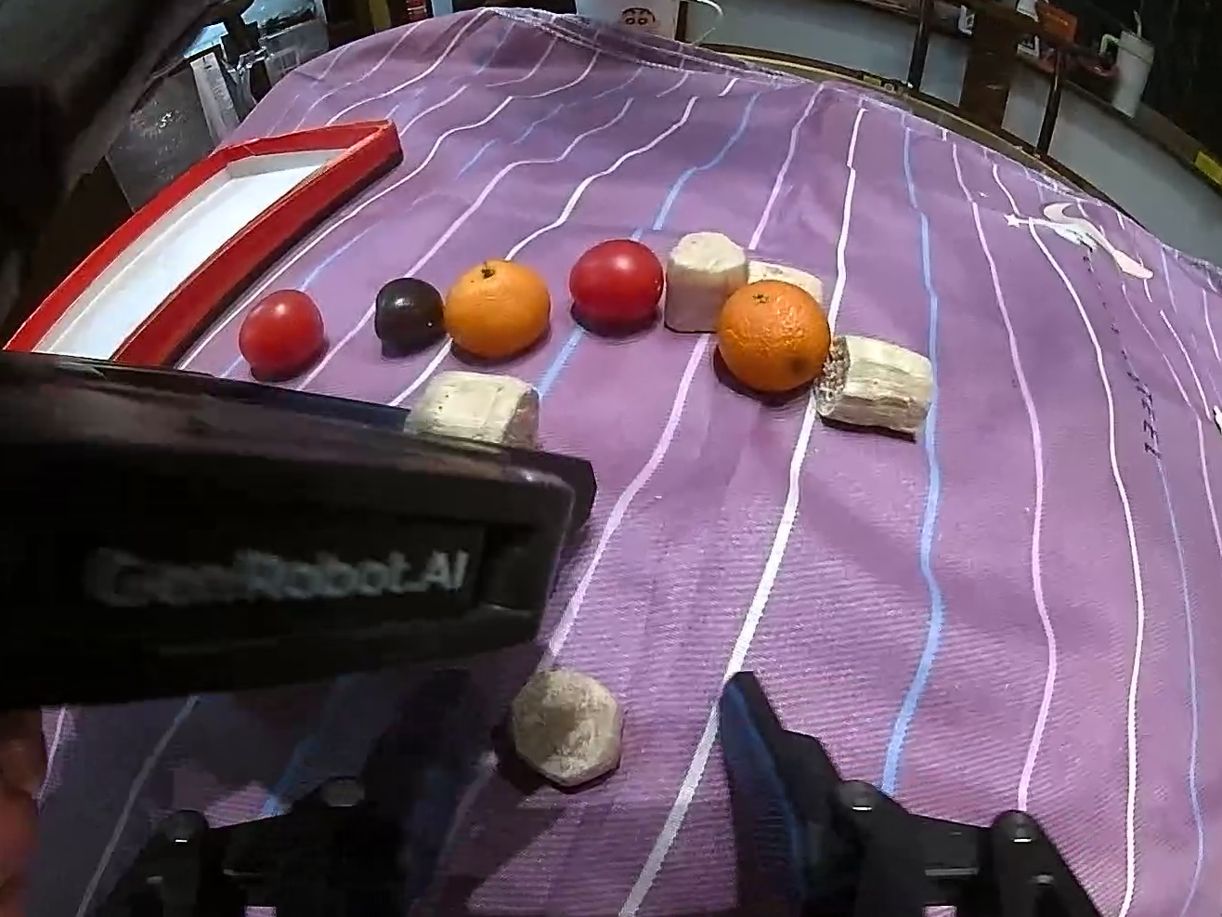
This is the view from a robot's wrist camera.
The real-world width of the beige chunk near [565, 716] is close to 22 mm.
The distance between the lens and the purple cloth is 129 mm.
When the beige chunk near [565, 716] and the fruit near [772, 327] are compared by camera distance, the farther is the fruit.
